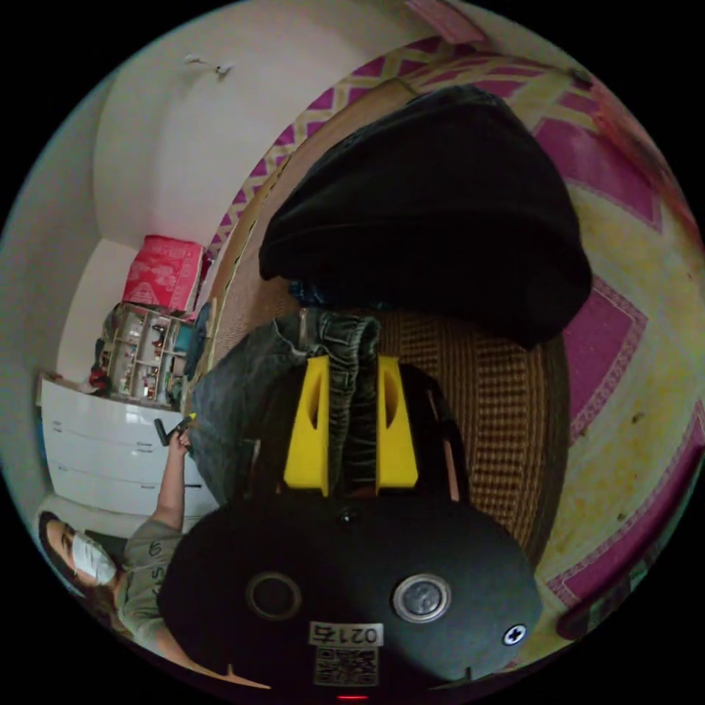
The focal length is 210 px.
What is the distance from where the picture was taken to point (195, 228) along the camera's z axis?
195.4cm

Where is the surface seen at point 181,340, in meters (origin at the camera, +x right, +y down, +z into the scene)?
(-2.680, -0.252, 2.574)

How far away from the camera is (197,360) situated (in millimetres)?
954

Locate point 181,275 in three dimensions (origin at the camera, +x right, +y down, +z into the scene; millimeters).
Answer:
(-2428, -1141, 2194)

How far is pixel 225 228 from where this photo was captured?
2061mm

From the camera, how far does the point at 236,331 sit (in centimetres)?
59.4

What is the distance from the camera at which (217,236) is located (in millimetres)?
2173

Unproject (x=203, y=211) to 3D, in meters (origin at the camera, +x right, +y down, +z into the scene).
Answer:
(-1.780, -1.735, 1.715)

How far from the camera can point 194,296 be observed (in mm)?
2403

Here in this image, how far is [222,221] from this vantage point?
193.3 centimetres

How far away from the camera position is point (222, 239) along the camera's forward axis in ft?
7.366

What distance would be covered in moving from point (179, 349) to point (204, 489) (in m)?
2.210

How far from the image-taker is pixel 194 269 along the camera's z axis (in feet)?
7.555
